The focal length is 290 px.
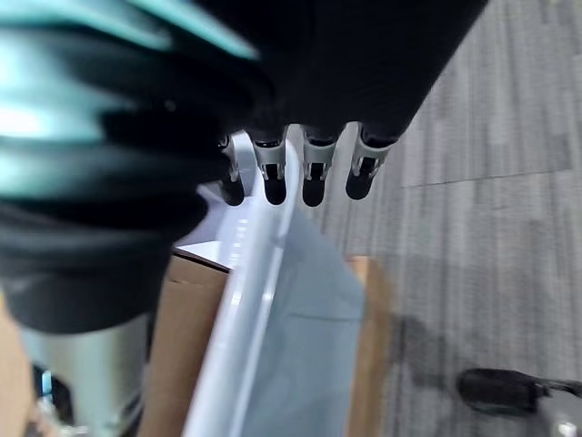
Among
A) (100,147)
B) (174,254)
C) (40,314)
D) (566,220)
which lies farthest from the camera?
(566,220)

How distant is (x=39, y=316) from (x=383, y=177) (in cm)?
70.7

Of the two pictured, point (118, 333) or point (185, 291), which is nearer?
point (118, 333)

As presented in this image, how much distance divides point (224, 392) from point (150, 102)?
0.156 m

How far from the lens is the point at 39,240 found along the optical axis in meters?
0.058

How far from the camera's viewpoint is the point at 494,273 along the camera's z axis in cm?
51.8

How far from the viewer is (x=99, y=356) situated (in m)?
0.092

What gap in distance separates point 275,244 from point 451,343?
502 mm

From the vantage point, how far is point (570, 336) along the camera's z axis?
44.1cm

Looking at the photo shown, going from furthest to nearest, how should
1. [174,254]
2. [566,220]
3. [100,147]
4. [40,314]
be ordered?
[566,220], [174,254], [40,314], [100,147]

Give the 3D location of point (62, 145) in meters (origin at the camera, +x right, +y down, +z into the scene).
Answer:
(-0.039, -0.016, 0.052)

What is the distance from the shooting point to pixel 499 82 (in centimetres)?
60.4

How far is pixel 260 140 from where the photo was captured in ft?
0.352

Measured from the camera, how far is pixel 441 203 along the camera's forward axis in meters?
0.596

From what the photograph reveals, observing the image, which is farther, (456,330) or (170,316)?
(456,330)

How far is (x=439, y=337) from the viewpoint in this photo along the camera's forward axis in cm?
53.5

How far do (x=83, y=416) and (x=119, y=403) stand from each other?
0.042 ft

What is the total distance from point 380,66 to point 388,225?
618 millimetres

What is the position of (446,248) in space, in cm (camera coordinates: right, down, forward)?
(33.6, 3.1, 57.0)

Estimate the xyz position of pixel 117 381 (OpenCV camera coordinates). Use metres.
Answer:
(-0.057, 0.053, 0.102)

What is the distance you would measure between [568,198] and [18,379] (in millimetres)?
739

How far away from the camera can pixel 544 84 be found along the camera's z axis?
555 millimetres

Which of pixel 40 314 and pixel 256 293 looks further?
pixel 256 293
